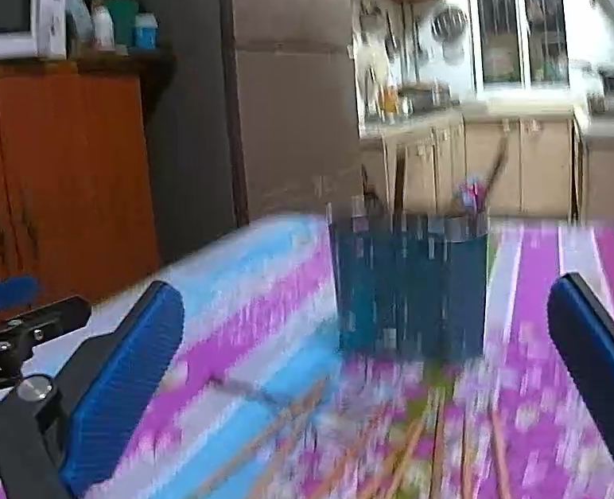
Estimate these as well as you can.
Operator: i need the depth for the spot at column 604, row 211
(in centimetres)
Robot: 155.8 centimetres.
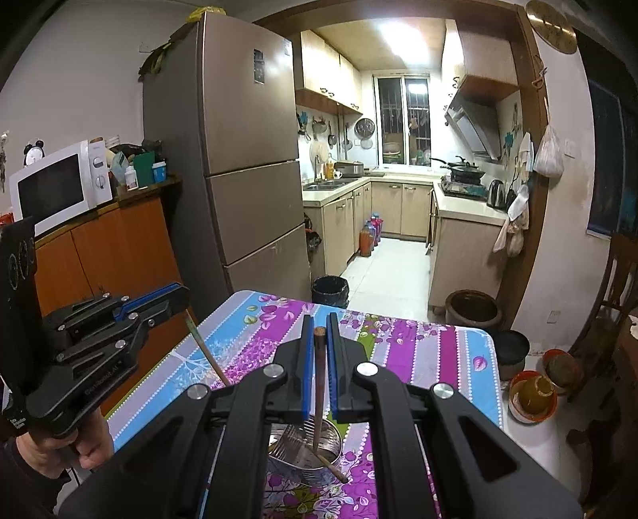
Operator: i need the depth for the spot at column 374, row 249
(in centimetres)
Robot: 282.2 centimetres.
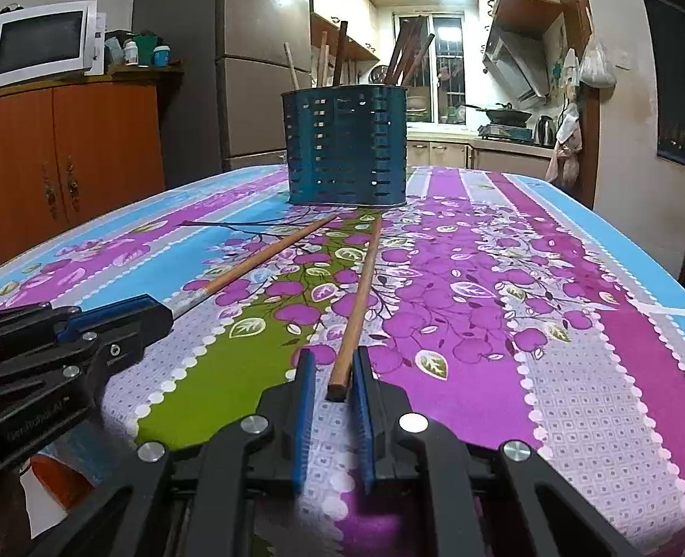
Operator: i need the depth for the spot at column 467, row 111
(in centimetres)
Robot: 312.9 centimetres.
